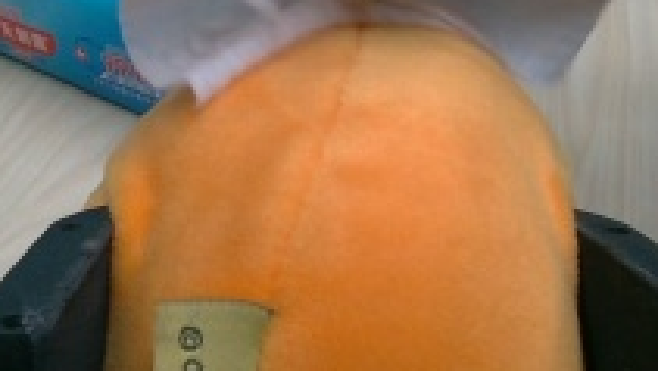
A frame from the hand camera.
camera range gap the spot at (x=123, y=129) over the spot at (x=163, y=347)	20.3 centimeters
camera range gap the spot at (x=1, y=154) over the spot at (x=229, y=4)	15.9 centimeters
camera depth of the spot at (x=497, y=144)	8.7 centimeters
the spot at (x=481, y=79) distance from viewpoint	9.0 centimeters
